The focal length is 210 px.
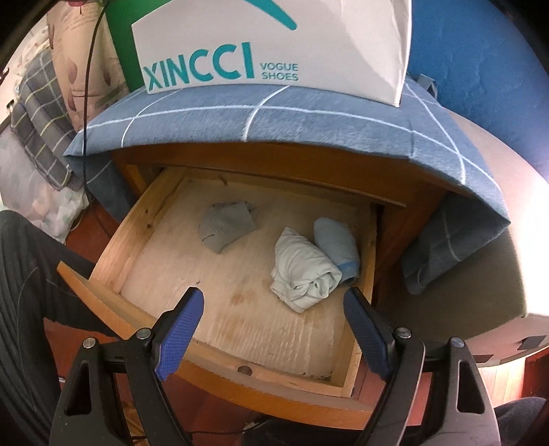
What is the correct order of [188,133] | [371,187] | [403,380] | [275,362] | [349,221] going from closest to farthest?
[403,380], [188,133], [371,187], [275,362], [349,221]

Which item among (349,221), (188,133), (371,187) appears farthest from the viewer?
(349,221)

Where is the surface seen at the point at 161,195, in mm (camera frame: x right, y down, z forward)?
(-206, -70, 341)

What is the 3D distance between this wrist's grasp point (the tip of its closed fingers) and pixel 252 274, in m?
0.18

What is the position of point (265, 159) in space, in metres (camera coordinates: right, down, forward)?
(-0.008, -0.069, 0.189)

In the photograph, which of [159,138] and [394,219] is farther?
[394,219]

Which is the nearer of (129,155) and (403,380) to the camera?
(403,380)

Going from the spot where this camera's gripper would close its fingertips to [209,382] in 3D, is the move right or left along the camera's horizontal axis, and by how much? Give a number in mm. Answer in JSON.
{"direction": "left", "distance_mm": 49}

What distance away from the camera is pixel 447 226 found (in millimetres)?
151

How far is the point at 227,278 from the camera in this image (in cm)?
29.8

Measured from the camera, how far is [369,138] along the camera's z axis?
0.301ft

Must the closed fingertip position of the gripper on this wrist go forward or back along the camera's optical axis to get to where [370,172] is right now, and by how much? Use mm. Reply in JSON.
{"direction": "forward", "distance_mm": 29}

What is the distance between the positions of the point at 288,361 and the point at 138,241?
294 mm

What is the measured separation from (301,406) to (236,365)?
0.293 ft

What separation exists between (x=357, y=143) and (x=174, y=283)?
0.969 ft

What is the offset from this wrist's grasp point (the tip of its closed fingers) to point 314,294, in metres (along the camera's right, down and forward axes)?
(0.046, 0.035, 0.113)

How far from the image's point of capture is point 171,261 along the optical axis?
11.91 inches

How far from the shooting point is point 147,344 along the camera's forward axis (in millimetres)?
62

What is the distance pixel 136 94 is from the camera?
0.697ft

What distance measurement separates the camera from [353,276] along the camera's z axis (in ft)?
0.82

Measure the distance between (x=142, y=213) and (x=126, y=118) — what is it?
188 millimetres

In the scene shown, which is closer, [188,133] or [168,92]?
[188,133]

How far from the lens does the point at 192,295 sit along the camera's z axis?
0.10 m

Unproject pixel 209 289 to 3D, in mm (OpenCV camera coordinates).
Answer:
(-95, 80, 289)

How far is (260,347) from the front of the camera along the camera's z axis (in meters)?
0.25

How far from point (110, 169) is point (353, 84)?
366mm

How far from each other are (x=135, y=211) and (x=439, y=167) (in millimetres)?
372
